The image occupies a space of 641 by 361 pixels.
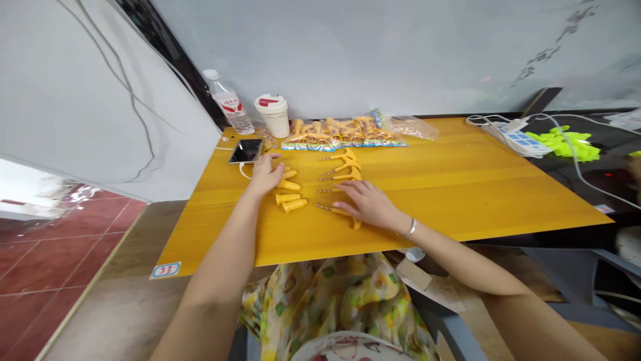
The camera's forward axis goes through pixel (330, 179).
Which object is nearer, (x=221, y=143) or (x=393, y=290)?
(x=393, y=290)

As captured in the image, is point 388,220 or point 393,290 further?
point 393,290

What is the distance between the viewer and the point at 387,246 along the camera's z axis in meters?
0.321

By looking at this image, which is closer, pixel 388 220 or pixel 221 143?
pixel 388 220

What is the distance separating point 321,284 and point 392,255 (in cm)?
62.7

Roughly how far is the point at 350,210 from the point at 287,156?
30.4 centimetres

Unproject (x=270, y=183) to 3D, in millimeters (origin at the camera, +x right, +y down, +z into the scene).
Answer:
(-127, 12, 336)

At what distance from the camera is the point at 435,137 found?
575 mm

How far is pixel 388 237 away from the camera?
329mm

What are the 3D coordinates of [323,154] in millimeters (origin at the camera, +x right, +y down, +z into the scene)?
(-21, -105, 496)

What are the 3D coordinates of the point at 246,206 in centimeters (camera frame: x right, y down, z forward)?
(-16.0, 6.9, 30.3)

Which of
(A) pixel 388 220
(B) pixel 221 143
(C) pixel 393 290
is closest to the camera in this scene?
(A) pixel 388 220

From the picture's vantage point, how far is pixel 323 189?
15.92 inches

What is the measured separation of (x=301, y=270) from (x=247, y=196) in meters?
0.344

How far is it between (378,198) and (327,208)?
0.122 metres

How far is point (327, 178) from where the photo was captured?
0.427m

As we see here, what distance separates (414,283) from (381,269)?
43.0 centimetres

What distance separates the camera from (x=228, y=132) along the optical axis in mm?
564

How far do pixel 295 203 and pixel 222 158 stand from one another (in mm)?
311

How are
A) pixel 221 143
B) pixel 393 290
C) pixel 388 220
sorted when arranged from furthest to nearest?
1. pixel 221 143
2. pixel 393 290
3. pixel 388 220

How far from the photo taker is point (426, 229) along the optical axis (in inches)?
11.74

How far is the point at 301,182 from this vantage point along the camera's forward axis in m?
0.421

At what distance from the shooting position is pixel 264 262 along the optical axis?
0.300 metres
